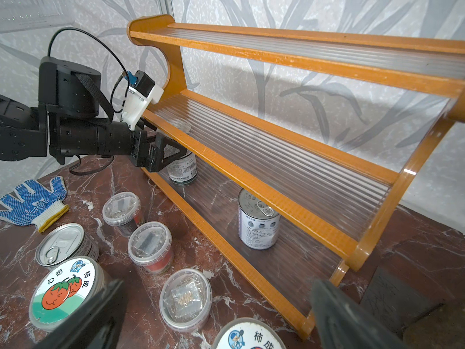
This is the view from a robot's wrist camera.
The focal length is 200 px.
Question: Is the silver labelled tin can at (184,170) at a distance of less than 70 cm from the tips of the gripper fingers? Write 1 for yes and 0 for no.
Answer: 1

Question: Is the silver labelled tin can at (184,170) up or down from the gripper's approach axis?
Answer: down

